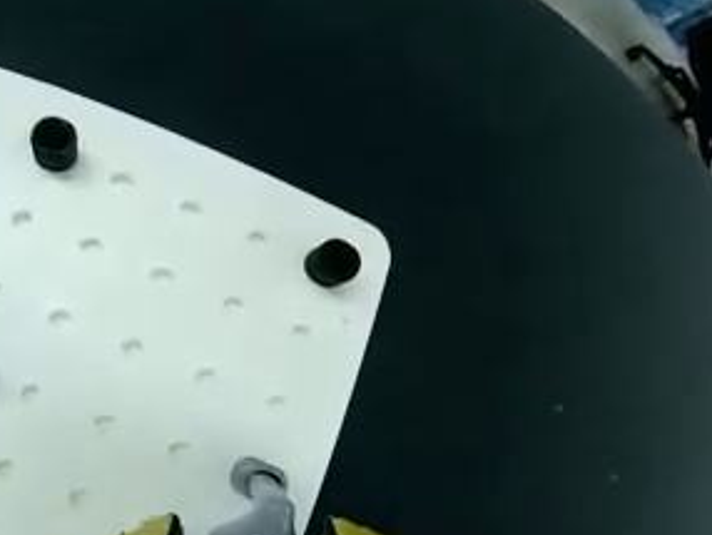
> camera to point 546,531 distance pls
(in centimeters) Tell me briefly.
About 18.0 centimeters from the camera.
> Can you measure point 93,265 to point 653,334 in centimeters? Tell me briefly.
Around 25.1 centimeters, point to point.
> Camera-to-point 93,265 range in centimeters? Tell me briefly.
Point 93,265 sits about 11.9 centimeters away.
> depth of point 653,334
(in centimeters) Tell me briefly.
Roughly 23.7 centimeters from the viewpoint.
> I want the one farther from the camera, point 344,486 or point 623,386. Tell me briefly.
I think point 623,386.
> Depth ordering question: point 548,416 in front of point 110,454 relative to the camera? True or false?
False.
